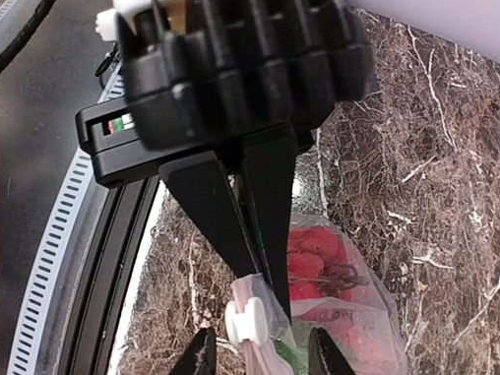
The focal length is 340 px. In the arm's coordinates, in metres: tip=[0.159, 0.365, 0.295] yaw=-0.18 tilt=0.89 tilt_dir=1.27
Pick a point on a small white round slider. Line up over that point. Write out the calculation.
Small white round slider: pixel (245, 326)
Going straight down, the gripper lands at: (262, 343)
Gap right in the picture ≈ -0.005 m
Gap up in the picture ≈ 0.006 m
Picture right, in the arm's axes = (cos(yaw), sin(yaw)) = (cos(-0.18), sin(-0.18)) = (0.984, -0.179)
Picture up, in the arm's axes = (-sin(yaw), cos(yaw)) = (0.179, 0.984)
Move = gap right × picture right + gap up × picture up = -0.005 × (0.984, -0.179) + 0.006 × (0.179, 0.984) = (-0.004, 0.007) m
New position = tip + move = (0.159, 0.365) + (-0.004, 0.007) = (0.155, 0.372) m
Distance to move = √((-0.004)² + 0.007²) = 0.008 m
Lined up to begin with (within 0.02 m)? 0.008 < 0.02, so yes
